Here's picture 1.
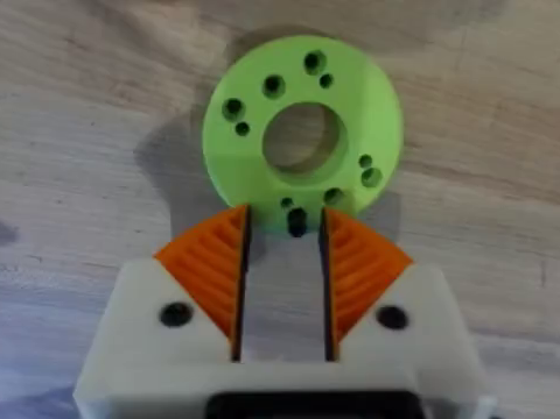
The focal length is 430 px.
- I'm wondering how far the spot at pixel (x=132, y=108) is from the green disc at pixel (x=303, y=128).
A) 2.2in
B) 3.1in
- B
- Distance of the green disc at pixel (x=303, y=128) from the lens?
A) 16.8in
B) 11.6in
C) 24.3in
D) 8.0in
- D
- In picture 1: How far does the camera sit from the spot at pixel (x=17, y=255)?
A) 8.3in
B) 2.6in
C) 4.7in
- A
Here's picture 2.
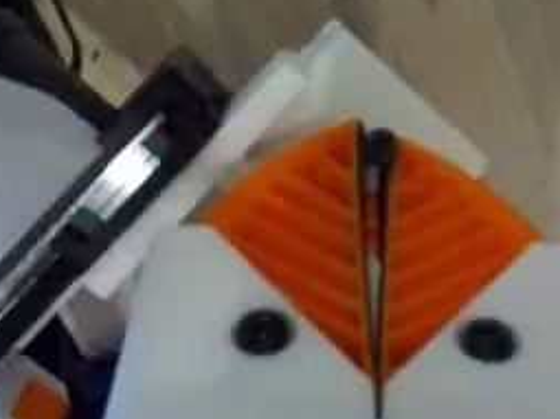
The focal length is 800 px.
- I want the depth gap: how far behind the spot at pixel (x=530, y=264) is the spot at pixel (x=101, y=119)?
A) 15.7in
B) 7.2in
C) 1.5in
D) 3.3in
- C
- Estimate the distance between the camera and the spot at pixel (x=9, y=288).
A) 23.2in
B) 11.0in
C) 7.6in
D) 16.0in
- C
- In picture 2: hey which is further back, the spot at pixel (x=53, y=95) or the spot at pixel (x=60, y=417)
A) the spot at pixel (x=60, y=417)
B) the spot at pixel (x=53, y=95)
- A
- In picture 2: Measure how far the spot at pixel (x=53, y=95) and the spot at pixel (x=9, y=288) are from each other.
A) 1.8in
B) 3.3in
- A
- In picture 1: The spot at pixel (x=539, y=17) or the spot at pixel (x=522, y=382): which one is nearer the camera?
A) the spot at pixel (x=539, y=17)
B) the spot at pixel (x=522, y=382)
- A
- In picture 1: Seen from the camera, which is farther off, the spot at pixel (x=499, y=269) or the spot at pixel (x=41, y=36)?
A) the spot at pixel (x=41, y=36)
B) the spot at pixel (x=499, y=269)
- B
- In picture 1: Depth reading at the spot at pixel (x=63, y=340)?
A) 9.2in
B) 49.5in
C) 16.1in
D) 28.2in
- A
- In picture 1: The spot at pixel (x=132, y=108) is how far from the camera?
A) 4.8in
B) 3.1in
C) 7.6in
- C
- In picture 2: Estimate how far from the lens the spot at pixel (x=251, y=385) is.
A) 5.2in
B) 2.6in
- A
